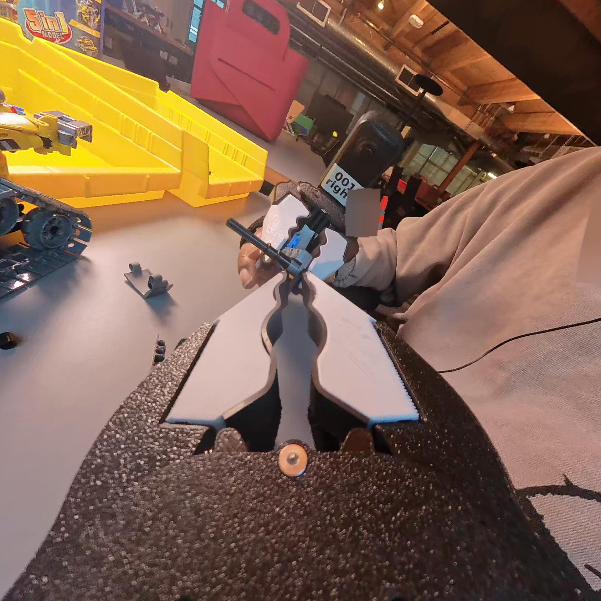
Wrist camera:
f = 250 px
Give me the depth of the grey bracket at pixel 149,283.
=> 22.3 centimetres
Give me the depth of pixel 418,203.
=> 405.6 centimetres
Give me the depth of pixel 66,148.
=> 19.9 centimetres
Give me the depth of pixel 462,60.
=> 443.0 centimetres
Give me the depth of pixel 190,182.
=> 38.9 centimetres
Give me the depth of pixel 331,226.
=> 24.1 centimetres
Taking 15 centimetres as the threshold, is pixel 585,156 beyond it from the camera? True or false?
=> true
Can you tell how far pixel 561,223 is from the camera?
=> 22.1 centimetres
